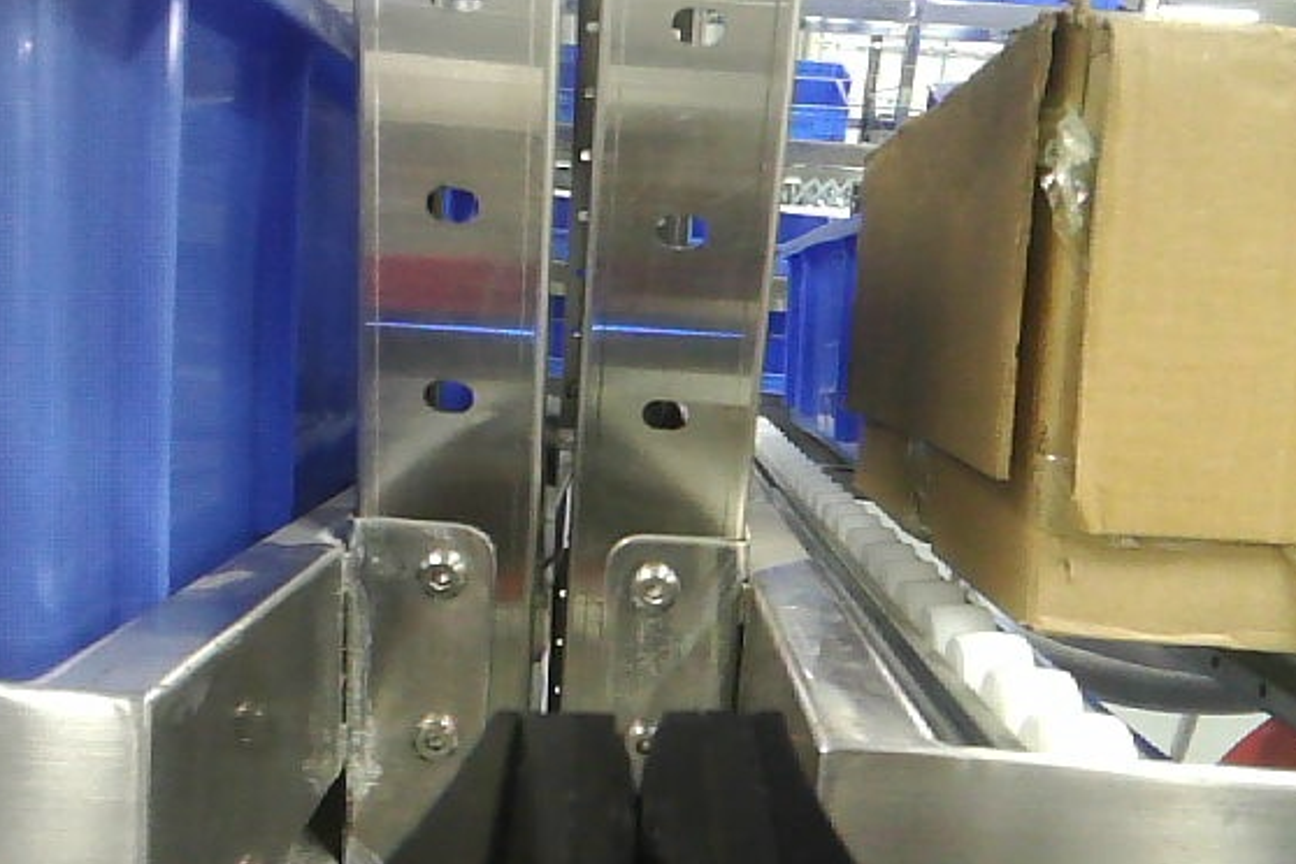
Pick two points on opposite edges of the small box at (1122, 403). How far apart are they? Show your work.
True size ≈ 18.4 cm
Endpoints: (1105, 635), (1150, 24)
Size in pixels = √((1150 - 1105)² + (635 - 24)²) = 613 px
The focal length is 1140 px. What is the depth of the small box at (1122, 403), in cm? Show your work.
Distance = focal length · true size / size in pixels = 1140 · 18.4 / 613 = 34.2 cm
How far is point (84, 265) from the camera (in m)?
0.232
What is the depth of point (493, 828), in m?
0.089
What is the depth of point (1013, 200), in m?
0.368
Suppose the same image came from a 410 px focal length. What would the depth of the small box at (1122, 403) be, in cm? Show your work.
Distance = focal length · true size / size in pixels = 410 · 18.4 / 613 = 12.3 cm
